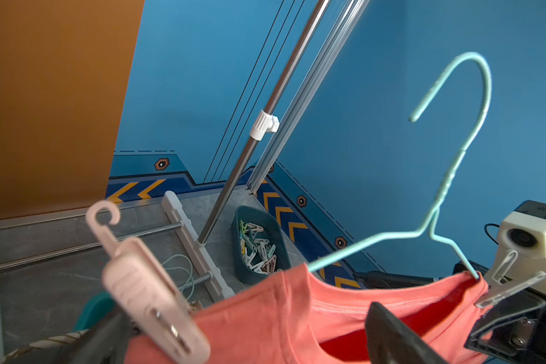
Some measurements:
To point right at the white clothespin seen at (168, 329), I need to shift 34 mm to the left and 9 mm down.
